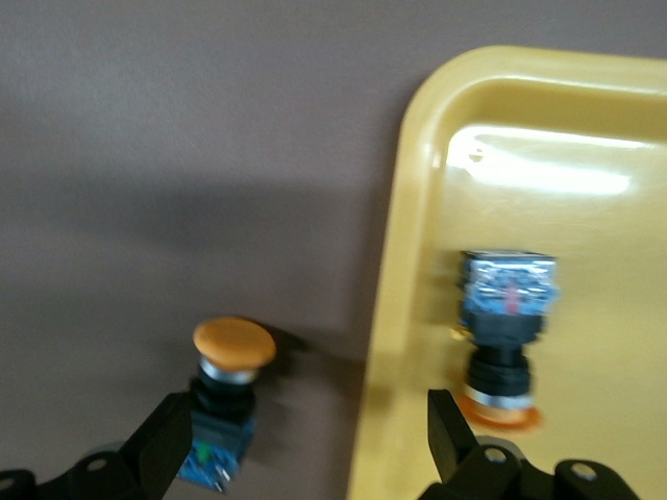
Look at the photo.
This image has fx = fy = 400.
[INFO] camera depth of the spot at (226, 369): 18.6 centimeters.
[INFO] camera range to the spot at (341, 272): 20.2 centimeters.
[INFO] deeper of the spot at (78, 277) and the spot at (505, 430): The spot at (78, 277).
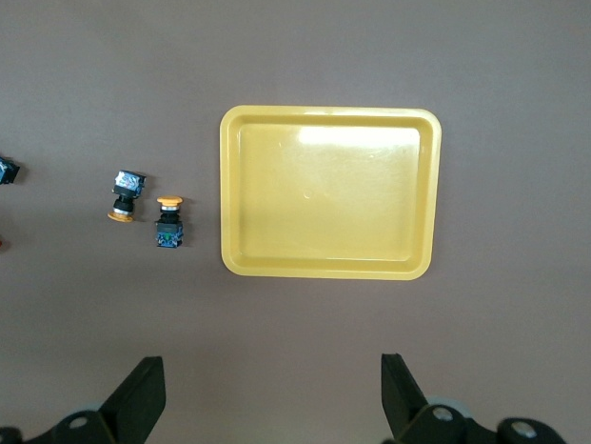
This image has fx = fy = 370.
[INFO] camera depth of the spot at (267, 292): 62.5 centimeters.
[INFO] camera range to the spot at (423, 121): 55.3 centimeters.
[INFO] deeper of the spot at (437, 154) and the spot at (243, 373): The spot at (243, 373).
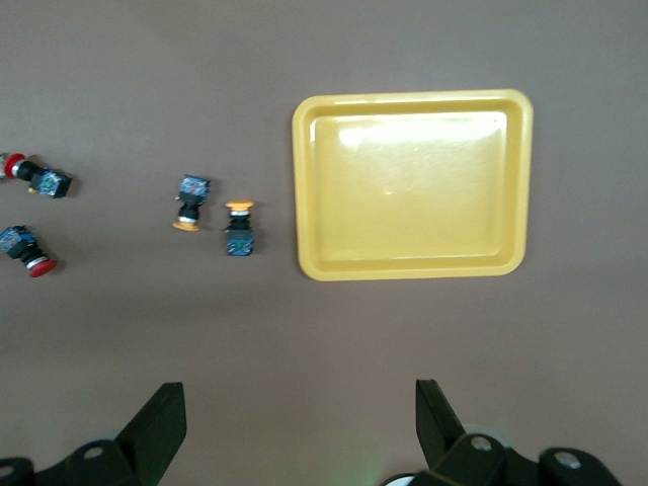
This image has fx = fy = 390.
[INFO] camera depth of the spot at (550, 210): 58.6 centimeters.
[INFO] camera range to the spot at (601, 454): 66.3 centimeters.
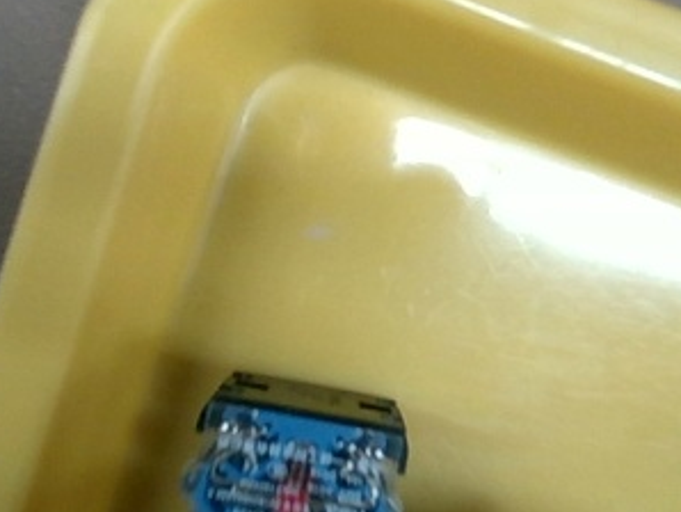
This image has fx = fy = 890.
[INFO] camera depth of the spot at (334, 476): 14.5 centimeters.
[INFO] camera range to the spot at (645, 229): 16.8 centimeters.
